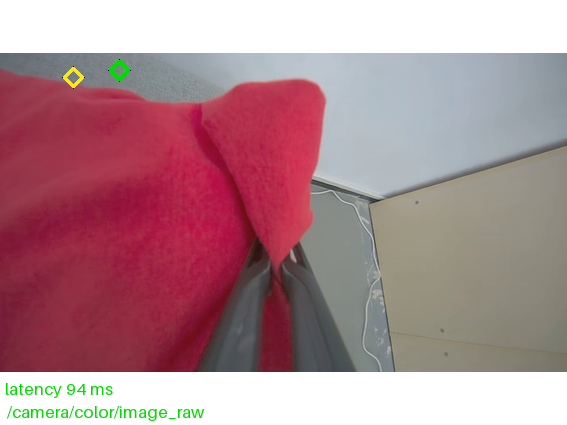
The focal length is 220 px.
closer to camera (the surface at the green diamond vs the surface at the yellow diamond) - the surface at the yellow diamond
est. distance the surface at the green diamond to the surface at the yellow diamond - 4.2 centimetres
